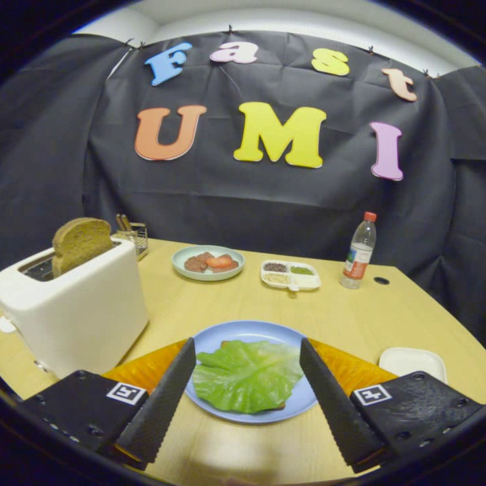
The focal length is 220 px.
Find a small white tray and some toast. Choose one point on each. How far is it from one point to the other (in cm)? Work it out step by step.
Small white tray: pixel (300, 282), depth ~ 53.3 cm
Toast: pixel (81, 238), depth ~ 19.0 cm
Difference across the image ~ 33.2 cm
Depth difference = 53.3 - 19.0 = 34.3 cm
Straight-line distance = sqrt(difference across the image**2 + depth difference**2) = sqrt(33.2**2 + 34.3**2) = 47.7 cm
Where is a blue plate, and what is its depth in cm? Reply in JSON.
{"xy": [252, 331], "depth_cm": 32.9}
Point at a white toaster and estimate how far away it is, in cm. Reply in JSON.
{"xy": [87, 316], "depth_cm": 16.7}
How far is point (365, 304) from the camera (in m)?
0.467
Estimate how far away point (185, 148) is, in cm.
75.9
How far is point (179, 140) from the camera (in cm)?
74.7
